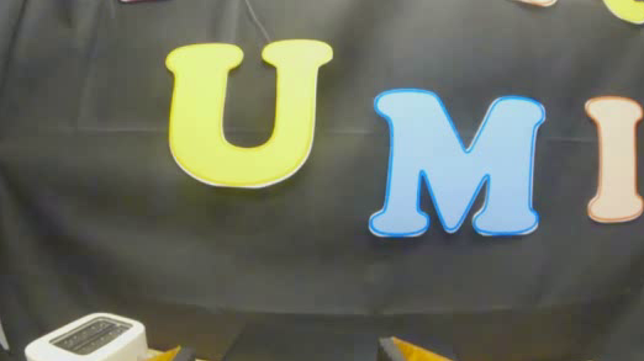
Operator: What's the depth of the spot at pixel column 105, row 80 in this frame in meters? Roughly is fine.
Robot: 0.81
Operator: How far does the camera sit from the spot at pixel column 598, row 211 in meters? Roughly is fine.
Robot: 0.74
Operator: Calculate the distance from the spot at pixel column 479, row 322 to the spot at pixel column 598, row 211. Use meters. Roughly is fine.
Robot: 0.39
Operator: Camera-to-spot at pixel column 479, row 322 range in meters? Roughly is fine.
Robot: 0.75
Operator: How far off is the spot at pixel column 158, row 248 from whoever took this picture in meters? Roughly is fine.
Robot: 0.79
Operator: I'm wondering how far the spot at pixel column 560, row 160 is from the spot at pixel column 105, row 80. Use meters. Roughly is fine.
Robot: 1.06
